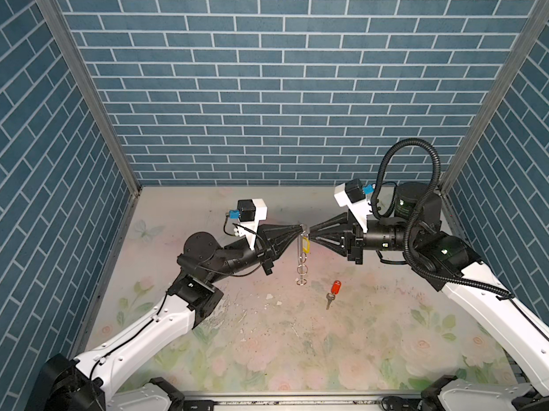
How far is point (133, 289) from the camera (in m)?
0.96
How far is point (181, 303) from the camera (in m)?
0.56
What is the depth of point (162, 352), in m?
0.85
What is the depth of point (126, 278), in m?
0.98
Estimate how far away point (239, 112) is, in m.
1.03
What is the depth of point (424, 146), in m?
0.45
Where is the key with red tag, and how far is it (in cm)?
(336, 286), 96.6 cm
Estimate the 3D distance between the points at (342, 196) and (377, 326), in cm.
51.0
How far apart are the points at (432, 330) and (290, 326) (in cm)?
39.0
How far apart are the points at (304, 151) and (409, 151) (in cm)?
37.5
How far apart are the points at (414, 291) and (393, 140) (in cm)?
50.6
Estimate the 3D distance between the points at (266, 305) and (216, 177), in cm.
55.1
